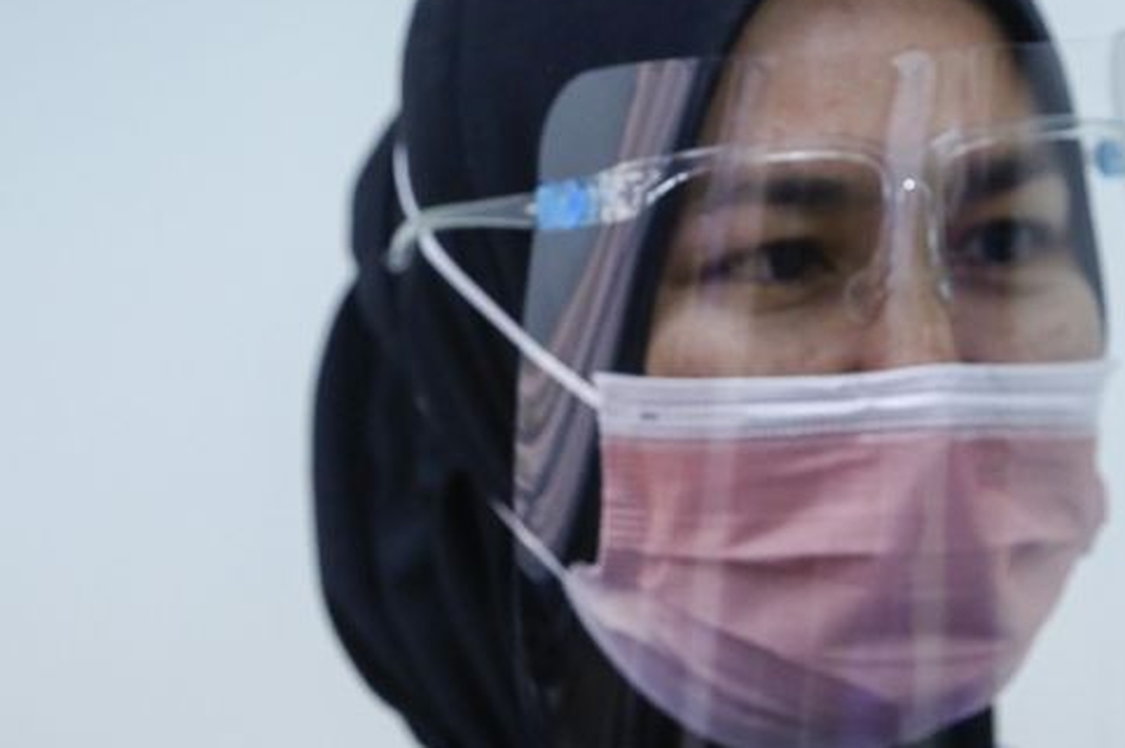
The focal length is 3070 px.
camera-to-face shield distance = 775 mm
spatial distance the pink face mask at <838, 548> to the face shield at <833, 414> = 34 mm
